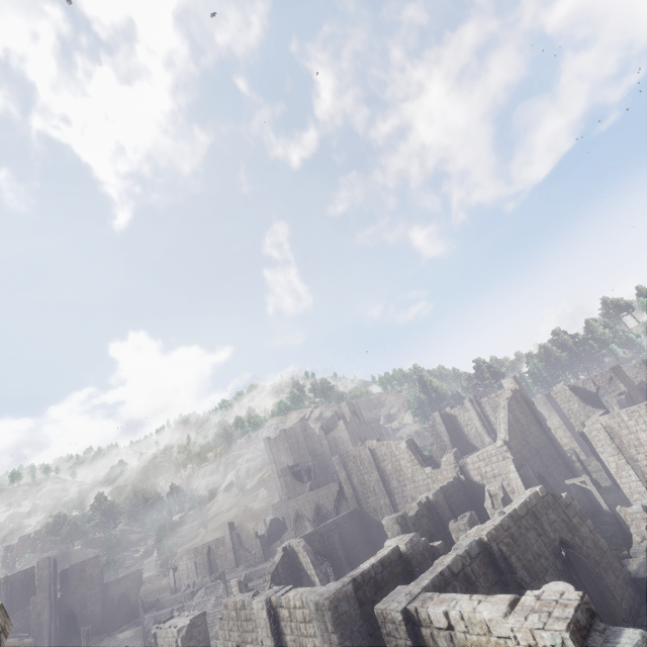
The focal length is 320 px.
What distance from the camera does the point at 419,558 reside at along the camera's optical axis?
14.9m

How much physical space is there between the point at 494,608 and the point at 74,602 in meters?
71.0

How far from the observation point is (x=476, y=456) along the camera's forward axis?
90.9 ft

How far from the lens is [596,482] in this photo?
3597 cm

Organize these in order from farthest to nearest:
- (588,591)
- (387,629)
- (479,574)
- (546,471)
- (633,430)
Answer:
1. (546,471)
2. (633,430)
3. (588,591)
4. (479,574)
5. (387,629)

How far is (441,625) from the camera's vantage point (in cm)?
841

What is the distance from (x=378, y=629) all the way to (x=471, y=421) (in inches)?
1143

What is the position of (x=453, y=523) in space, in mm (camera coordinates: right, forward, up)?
(7605, 18938, -11688)

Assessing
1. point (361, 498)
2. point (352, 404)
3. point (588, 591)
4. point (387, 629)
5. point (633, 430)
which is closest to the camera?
point (387, 629)

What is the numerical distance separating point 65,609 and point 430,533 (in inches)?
2421

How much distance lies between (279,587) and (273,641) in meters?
1.89

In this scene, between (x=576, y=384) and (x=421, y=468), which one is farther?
(x=576, y=384)

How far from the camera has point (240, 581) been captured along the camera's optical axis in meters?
26.6

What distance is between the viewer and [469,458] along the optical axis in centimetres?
2814

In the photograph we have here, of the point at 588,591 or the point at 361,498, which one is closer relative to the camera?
the point at 588,591

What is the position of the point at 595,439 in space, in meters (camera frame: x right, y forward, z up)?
(19.94, 23.67, -8.47)

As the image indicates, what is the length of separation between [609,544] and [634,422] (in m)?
8.49

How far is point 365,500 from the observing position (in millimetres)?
36750

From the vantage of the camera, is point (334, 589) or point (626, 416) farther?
point (626, 416)

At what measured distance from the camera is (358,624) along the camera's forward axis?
1190 cm

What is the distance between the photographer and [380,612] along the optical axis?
32.3 feet

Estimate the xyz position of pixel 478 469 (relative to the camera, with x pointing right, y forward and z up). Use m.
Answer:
(13.22, 27.56, -12.45)

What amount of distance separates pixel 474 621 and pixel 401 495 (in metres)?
27.9
